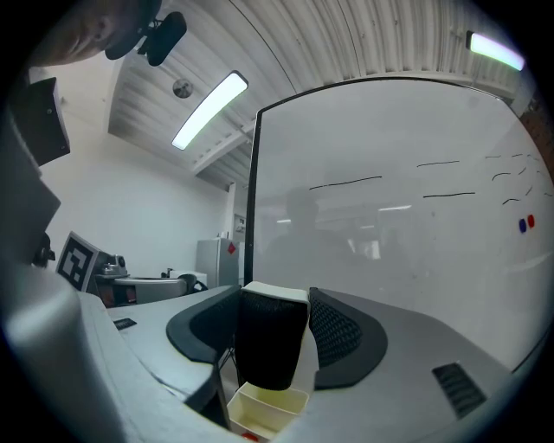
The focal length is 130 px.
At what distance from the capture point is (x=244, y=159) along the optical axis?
2480mm

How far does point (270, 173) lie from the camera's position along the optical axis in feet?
0.981

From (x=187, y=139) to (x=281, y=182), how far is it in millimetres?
1833

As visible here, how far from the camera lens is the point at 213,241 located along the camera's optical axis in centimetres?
210.5

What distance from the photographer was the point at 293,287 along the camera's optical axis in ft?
0.685

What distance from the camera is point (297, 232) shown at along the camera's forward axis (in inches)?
9.17

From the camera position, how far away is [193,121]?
1.107 meters

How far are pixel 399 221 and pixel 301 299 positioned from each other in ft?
0.642

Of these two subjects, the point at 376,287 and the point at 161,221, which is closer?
the point at 376,287

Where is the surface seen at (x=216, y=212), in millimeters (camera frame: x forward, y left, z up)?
(2842, 1384, 186)

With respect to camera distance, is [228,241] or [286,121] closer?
[286,121]

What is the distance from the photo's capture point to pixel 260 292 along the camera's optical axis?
0.097m

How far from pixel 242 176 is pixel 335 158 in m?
3.075

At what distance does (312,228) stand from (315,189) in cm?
7.7

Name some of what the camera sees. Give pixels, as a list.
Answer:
- eraser (270,343)
- cream whiteboard box (265,412)

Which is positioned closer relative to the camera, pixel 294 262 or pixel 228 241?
pixel 294 262

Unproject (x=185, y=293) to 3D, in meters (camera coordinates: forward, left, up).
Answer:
(0.165, 0.143, -0.115)

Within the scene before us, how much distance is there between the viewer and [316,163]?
25.2cm
